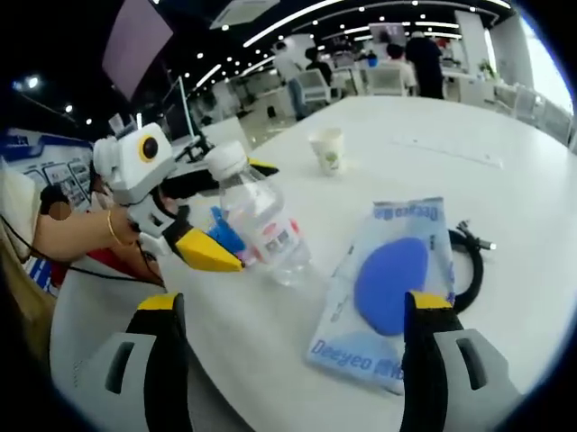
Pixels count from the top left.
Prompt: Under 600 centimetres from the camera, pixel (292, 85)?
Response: yes

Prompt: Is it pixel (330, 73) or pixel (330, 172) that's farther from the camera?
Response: pixel (330, 73)

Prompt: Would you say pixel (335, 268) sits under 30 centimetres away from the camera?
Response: yes

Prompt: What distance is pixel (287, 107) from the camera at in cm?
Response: 410.7 centimetres

